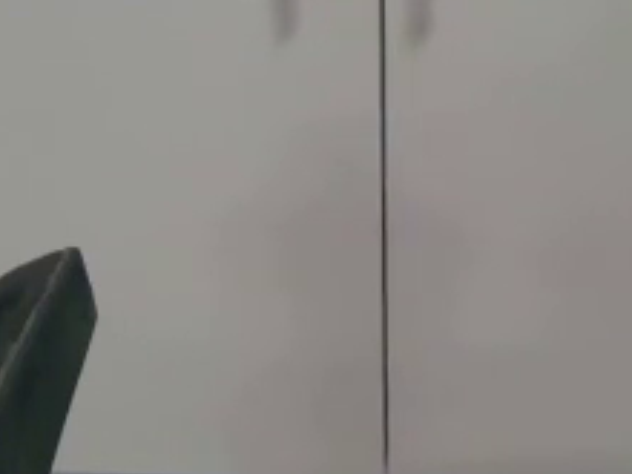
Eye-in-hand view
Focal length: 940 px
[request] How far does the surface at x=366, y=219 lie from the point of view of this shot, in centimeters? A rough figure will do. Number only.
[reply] 68
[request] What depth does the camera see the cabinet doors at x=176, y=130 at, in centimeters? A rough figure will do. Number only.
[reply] 65
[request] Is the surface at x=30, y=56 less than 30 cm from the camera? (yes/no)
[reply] no
